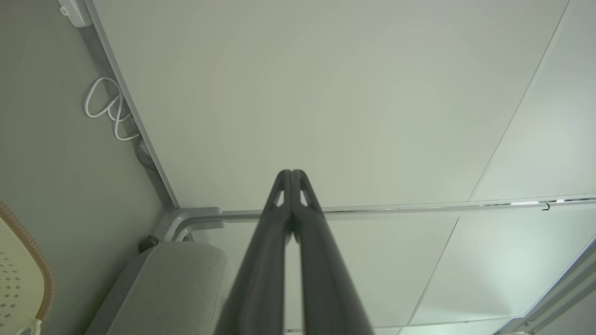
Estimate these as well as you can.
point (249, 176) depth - 81.1 cm
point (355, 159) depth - 78.2 cm
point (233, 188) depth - 84.1 cm
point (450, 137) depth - 74.1 cm
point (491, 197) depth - 88.9 cm
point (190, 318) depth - 51.3 cm
